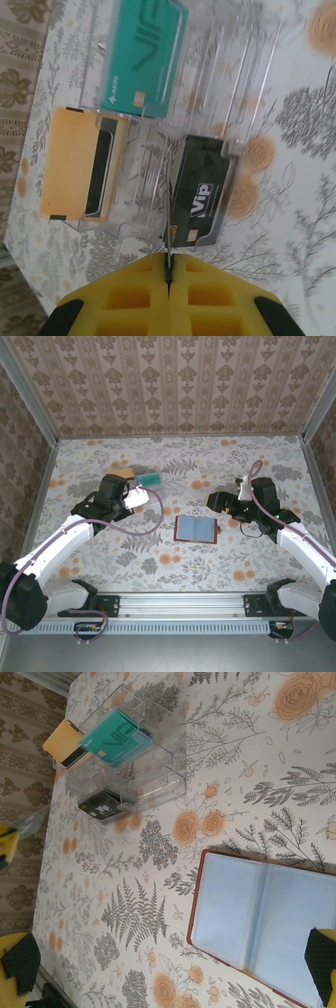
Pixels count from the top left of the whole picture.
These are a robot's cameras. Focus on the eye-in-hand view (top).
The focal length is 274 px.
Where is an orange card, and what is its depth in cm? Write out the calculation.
Location: (73, 165)
Opposite edges: (76, 220), (91, 111)
Size in pixels = √((91 − 76)² + (220 − 111)²) = 110 px
True size ≈ 9.1 cm
Distance = focal length × true size / size in pixels = 274 × 9.1 / 110 = 22.7 cm
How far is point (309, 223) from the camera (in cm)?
20.3
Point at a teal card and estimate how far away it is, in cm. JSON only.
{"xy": [148, 59], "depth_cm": 20.0}
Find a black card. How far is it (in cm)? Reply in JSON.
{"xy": [199, 192], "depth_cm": 22.3}
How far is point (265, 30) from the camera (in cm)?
21.8
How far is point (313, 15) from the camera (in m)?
0.20
